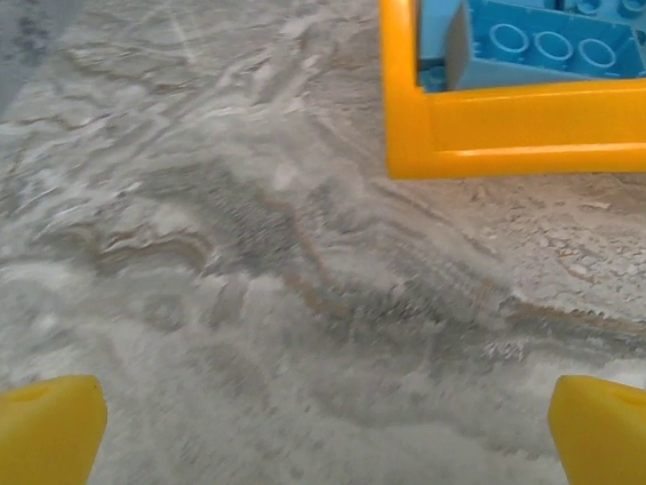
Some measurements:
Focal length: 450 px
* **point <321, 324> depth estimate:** 0.16 metres
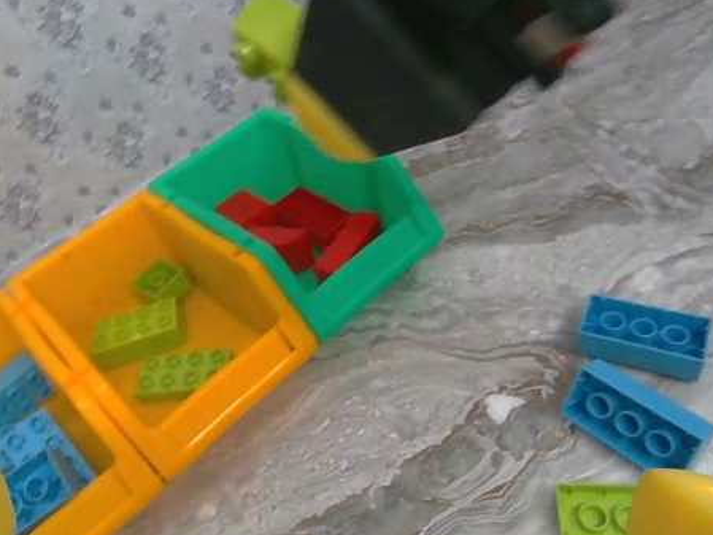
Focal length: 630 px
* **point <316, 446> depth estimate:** 0.37 metres
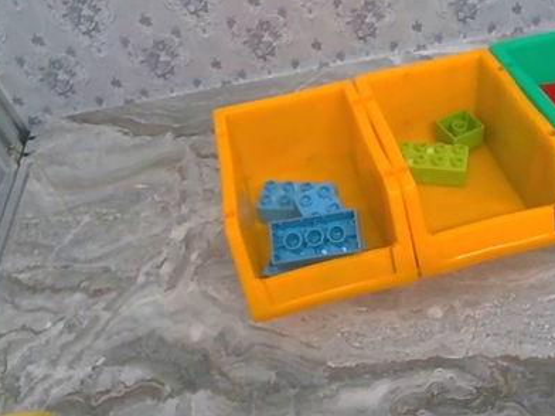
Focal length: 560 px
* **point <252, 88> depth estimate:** 0.63 metres
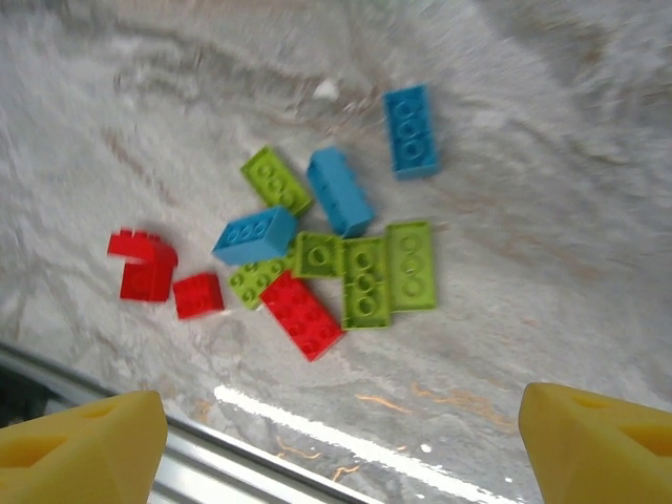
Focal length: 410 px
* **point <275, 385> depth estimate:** 0.31 metres
